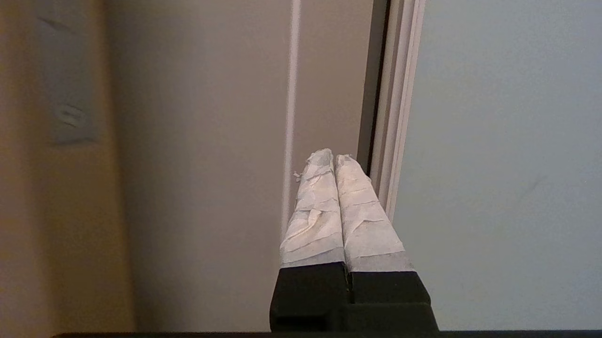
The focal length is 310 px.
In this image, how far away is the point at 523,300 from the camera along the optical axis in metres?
0.227

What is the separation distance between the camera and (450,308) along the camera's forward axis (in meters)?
0.239

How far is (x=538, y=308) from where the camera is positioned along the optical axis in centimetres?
22.7

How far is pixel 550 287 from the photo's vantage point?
0.225 meters

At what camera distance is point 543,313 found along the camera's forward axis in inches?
8.96

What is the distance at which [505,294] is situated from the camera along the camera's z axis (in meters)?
0.229
